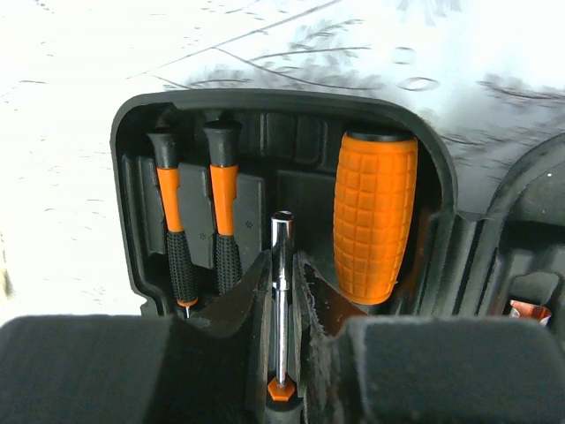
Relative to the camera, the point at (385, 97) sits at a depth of 4.8 inches.
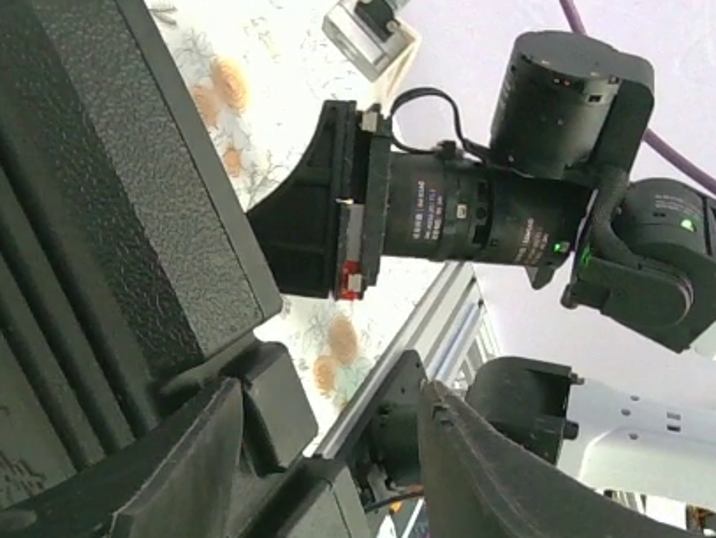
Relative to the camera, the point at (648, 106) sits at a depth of 12.5 inches.
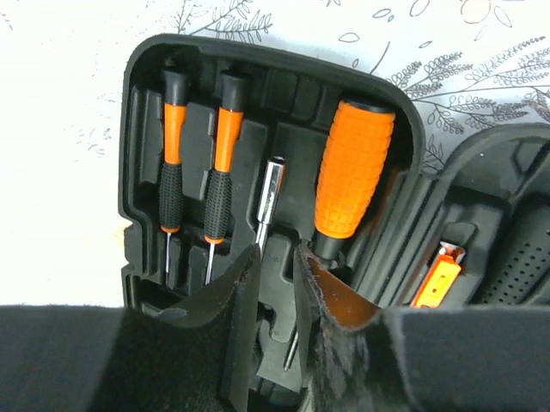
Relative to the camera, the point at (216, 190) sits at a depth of 7.0 inches.
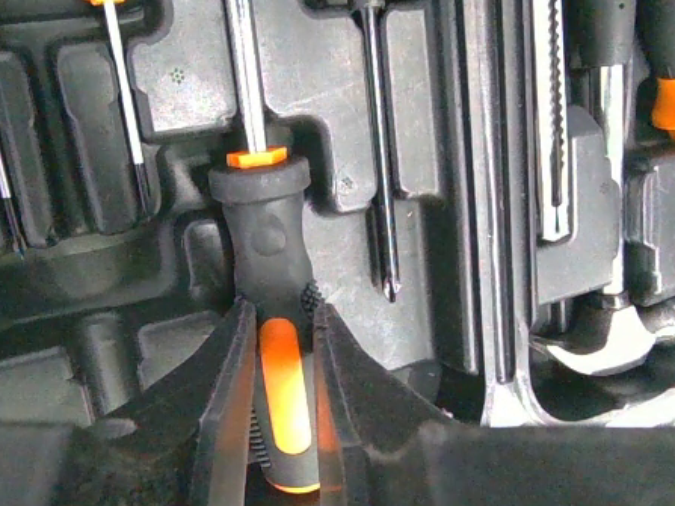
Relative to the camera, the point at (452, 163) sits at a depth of 6.4 inches.
